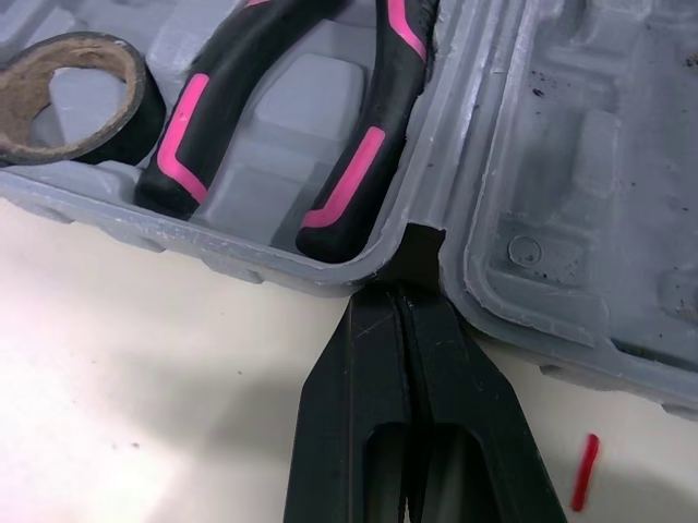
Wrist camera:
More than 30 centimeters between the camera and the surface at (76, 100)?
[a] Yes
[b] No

b

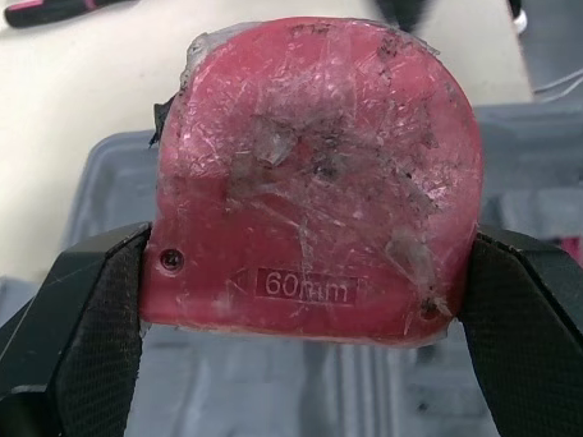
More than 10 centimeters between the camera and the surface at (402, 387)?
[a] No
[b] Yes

b

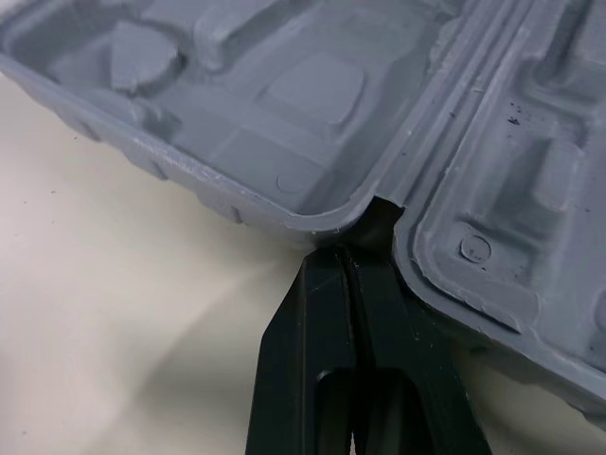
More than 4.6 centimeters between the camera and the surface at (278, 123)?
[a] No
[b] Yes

b

